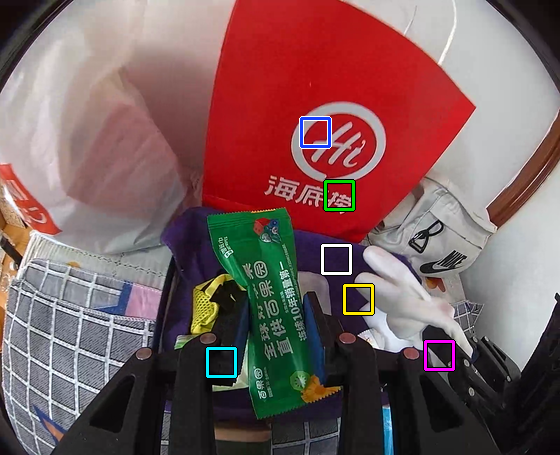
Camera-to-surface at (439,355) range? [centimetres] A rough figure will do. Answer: approx. 11 centimeters
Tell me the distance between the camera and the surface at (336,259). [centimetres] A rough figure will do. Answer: approx. 28 centimeters
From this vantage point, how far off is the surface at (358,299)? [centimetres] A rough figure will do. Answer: approx. 27 centimeters
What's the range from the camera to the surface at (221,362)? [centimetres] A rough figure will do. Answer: approx. 7 centimeters
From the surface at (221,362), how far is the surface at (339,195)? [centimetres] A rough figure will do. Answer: approx. 20 centimeters
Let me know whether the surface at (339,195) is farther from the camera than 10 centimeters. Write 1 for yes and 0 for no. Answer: 1
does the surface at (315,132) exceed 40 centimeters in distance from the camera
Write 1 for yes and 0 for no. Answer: 0
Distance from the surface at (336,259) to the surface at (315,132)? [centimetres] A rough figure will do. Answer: approx. 18 centimeters
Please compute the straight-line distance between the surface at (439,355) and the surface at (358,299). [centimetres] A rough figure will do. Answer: approx. 16 centimeters
